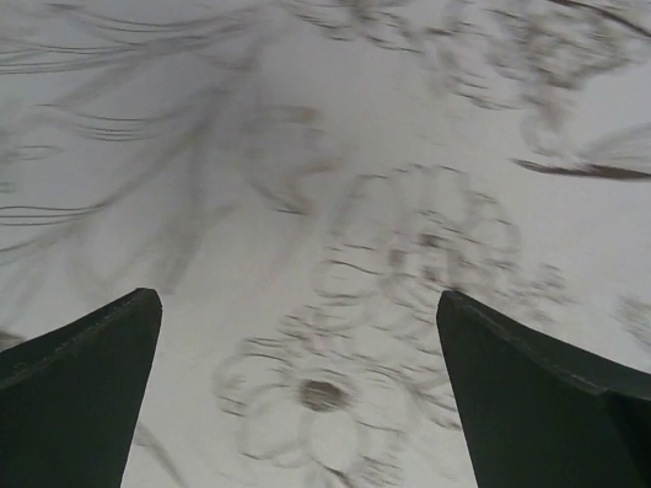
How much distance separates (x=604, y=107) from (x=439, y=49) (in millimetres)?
104

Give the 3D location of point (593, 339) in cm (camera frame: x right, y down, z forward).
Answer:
(14.8, 5.3, 27.1)

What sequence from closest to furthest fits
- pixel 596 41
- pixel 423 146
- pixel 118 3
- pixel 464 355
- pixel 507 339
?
1. pixel 507 339
2. pixel 464 355
3. pixel 118 3
4. pixel 423 146
5. pixel 596 41

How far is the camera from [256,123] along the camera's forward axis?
221 mm

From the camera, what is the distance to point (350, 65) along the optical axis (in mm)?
234

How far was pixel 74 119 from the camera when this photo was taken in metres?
0.200

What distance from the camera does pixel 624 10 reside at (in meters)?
0.277

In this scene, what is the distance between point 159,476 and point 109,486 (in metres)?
0.114

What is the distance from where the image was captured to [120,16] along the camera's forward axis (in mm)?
205

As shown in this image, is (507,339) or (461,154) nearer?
(507,339)

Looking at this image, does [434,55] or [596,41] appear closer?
[434,55]

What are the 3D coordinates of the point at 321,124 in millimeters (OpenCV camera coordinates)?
(-2, -57, 230)

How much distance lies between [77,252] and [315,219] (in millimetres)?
106

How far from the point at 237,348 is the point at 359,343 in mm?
59

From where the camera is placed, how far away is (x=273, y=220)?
223 millimetres

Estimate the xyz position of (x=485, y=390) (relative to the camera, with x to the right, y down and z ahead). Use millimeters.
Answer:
(37, 34, 114)

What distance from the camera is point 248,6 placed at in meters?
0.220

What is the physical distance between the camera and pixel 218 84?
217 mm

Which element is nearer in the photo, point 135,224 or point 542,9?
point 135,224

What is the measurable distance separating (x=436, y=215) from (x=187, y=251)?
124 millimetres

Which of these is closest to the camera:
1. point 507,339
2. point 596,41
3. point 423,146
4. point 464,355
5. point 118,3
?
point 507,339

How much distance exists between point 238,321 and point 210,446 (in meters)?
0.058

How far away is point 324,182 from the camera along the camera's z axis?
230 mm
